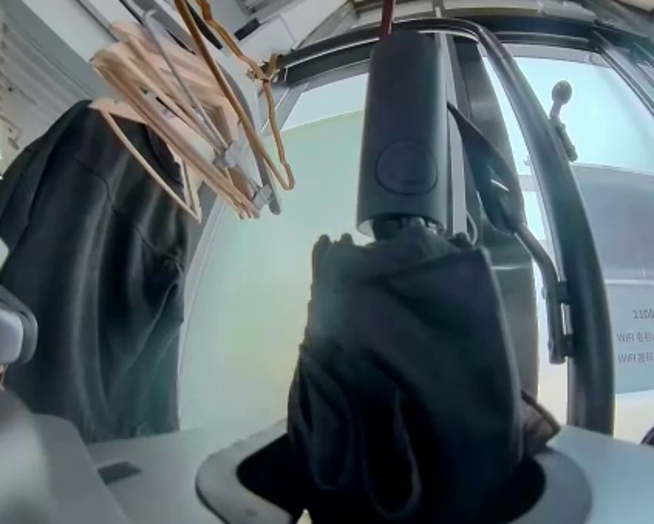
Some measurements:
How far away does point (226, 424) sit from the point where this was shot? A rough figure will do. 55 cm
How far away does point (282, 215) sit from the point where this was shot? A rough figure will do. 74 cm
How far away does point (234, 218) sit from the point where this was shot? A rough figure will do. 88 cm
